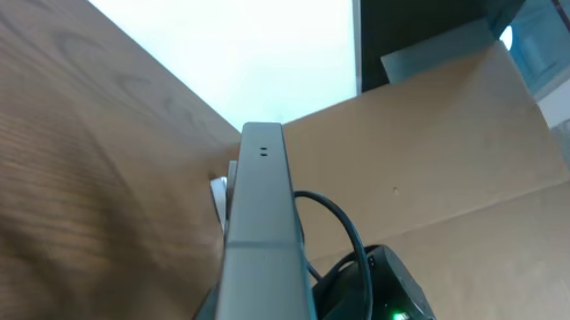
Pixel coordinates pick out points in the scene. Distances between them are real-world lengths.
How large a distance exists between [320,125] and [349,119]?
86mm

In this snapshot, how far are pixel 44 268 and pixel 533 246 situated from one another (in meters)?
1.029

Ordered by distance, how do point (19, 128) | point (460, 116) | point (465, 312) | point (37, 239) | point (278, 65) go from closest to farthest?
point (37, 239), point (19, 128), point (278, 65), point (465, 312), point (460, 116)

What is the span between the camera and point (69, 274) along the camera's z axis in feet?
0.984

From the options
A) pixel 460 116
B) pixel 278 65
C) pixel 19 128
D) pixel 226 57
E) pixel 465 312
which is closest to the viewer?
pixel 19 128

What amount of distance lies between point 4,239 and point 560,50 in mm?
3478

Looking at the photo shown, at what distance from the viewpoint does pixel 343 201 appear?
1.059m

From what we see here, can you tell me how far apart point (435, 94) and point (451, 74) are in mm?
70

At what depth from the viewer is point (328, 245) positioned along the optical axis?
1.046m

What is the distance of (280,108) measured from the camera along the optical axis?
1.050 m

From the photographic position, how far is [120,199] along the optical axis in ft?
1.345

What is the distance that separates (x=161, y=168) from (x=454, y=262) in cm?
77.8

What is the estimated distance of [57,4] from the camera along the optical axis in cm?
42.4

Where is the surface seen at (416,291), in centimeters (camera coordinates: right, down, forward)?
(9.5, 9.6, 27.3)

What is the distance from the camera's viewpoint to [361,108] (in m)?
1.113

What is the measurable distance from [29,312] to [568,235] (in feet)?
3.562

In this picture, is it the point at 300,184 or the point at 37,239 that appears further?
the point at 300,184

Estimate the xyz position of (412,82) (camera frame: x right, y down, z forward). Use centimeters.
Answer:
(35.9, -21.9, 109.2)

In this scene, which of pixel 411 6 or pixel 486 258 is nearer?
pixel 411 6

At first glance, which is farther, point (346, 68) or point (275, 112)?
point (275, 112)

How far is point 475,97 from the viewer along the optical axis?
40.93 inches

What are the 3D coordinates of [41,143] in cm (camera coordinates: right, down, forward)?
(-21.6, -1.4, 32.0)

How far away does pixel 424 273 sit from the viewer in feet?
3.170
